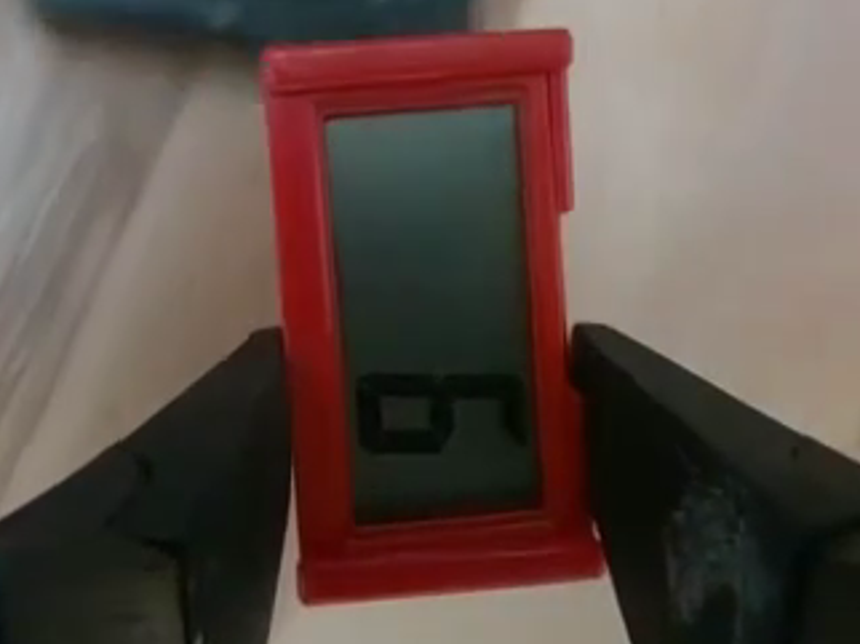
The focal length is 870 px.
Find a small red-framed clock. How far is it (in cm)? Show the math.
Pixel: (417, 121)
Endpoints: (415, 37), (454, 589)
Apparent size = √((454 − 415)² + (589 − 37)²) = 553 px
True size ≈ 6.1 cm
Depth = focal length × true size ÷ apparent size = 870 × 6.1 ÷ 553 = 9.6 cm
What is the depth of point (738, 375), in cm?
15.1
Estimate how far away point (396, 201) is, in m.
0.098
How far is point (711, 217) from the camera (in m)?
0.151
